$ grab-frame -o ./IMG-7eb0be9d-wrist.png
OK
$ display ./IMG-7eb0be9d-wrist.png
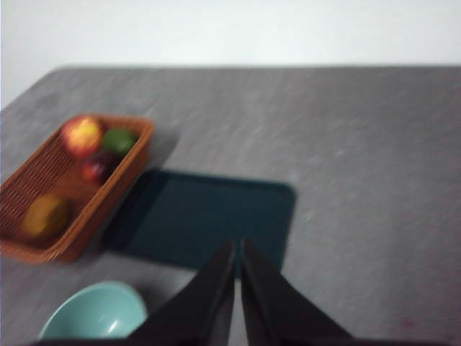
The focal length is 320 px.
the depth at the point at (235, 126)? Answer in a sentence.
It's about 62.5 cm away.
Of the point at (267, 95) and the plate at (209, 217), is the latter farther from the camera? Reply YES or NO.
NO
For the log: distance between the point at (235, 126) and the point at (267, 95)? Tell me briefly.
Best guess: 11.2 cm.
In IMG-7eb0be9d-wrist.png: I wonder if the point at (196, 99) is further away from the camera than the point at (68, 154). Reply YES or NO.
YES
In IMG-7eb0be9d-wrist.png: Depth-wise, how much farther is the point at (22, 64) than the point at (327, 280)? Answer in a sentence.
The point at (22, 64) sits 61.6 cm further back.
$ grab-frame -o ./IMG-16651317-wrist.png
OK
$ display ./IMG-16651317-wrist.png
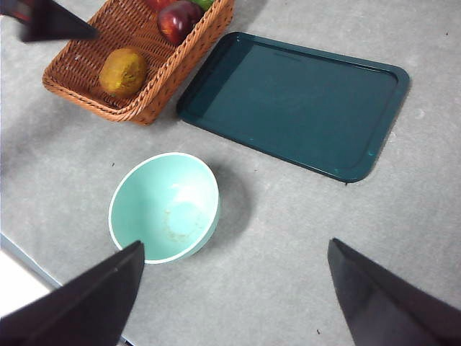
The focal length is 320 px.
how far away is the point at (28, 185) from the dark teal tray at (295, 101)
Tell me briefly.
Estimated: 39.1 cm.
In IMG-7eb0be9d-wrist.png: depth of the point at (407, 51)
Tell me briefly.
Roughly 65.2 cm from the viewpoint.
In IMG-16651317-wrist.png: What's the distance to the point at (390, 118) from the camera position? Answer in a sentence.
I'd estimate 37.0 cm.
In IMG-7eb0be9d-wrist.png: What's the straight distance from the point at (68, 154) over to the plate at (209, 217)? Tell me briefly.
Somewhere around 31.3 cm.
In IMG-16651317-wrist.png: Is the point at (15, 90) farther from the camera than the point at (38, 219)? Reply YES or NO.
YES
